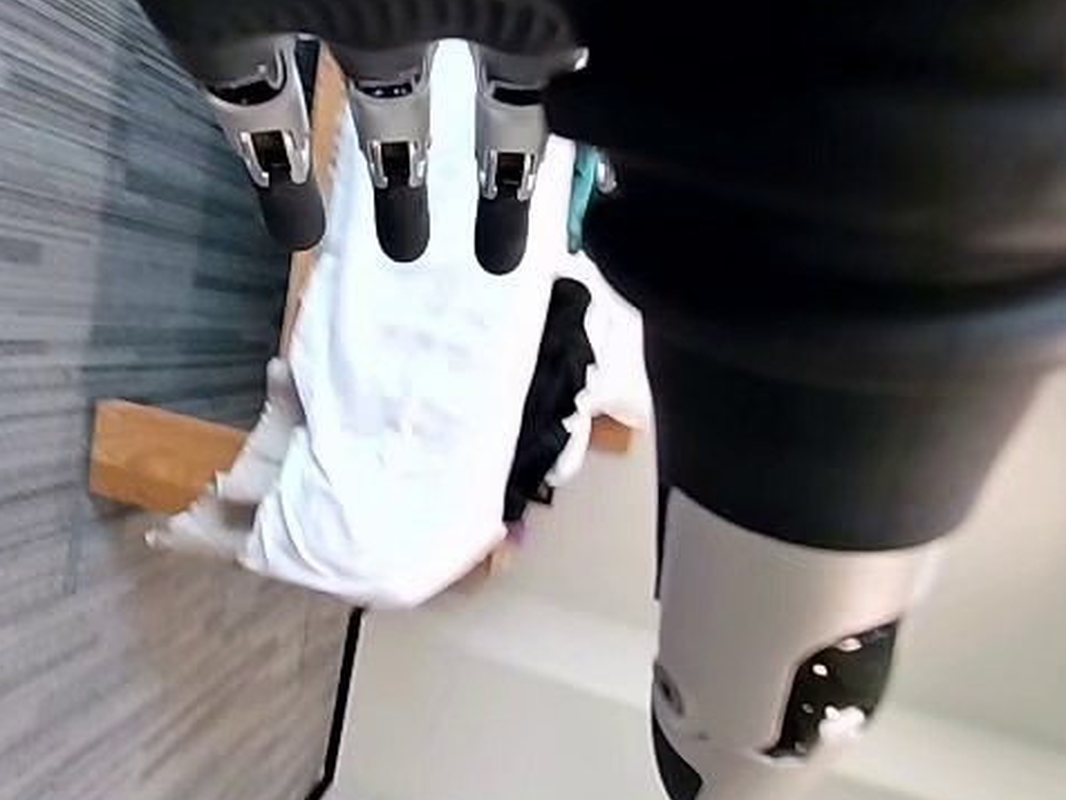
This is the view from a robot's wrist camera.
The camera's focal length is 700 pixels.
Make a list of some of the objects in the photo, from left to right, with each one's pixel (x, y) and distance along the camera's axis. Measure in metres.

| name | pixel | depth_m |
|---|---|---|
| white cloth | [410, 382] | 0.818 |
| black cloth | [565, 357] | 0.919 |

